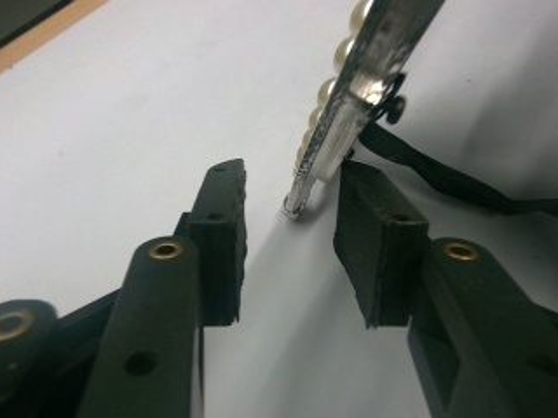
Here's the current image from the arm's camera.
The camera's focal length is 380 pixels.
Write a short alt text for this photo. Black gripper around a pearl-trimmed metal piece
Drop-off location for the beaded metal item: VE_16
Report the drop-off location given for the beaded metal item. The drop-off location for the beaded metal item is VE_16.
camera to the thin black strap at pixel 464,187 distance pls 15.5 centimeters
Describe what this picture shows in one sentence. Two black gripper fingers are on either side of the end of a shiny metal item lined with pearl-like beads, above a plain white surface with a dark strap to the right.
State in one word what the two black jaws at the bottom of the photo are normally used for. Gripping
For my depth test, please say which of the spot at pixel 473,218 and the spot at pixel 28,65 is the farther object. the spot at pixel 28,65
